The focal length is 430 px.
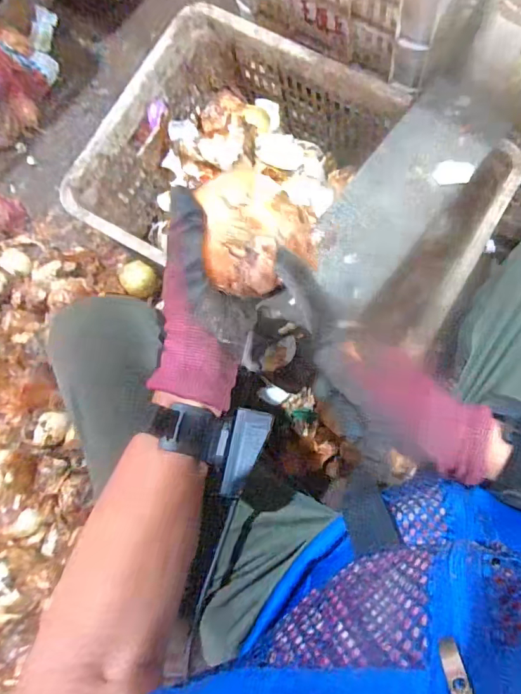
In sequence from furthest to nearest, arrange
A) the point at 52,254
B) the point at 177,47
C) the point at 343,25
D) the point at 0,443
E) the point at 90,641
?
1. the point at 52,254
2. the point at 0,443
3. the point at 177,47
4. the point at 343,25
5. the point at 90,641

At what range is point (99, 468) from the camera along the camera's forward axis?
37.1 centimetres

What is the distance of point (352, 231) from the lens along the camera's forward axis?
19.98 inches

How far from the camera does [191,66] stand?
672 millimetres

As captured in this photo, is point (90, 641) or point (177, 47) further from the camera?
point (177, 47)

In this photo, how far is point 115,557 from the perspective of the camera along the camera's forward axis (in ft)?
0.998

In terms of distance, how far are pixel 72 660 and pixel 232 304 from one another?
253 millimetres

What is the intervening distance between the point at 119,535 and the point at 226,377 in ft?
0.439

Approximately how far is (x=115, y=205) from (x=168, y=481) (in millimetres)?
509

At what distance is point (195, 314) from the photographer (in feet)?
1.119

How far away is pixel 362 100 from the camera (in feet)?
1.882

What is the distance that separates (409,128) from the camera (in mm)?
503

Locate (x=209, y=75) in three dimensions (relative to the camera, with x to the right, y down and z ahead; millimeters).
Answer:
(-76, -441, 711)

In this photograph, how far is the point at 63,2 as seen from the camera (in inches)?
38.70

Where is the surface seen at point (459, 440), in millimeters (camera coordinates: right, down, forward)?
(135, 62, 274)

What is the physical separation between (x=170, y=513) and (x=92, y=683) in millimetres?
99

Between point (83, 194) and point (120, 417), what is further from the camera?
point (83, 194)

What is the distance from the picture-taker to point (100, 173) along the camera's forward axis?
636mm

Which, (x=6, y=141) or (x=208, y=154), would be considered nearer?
(x=208, y=154)

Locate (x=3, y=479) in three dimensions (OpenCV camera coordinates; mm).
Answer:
(-404, 212, 765)

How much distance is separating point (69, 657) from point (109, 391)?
0.573 feet

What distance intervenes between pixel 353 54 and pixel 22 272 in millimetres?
686

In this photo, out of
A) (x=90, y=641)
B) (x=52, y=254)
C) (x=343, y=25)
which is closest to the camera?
(x=90, y=641)
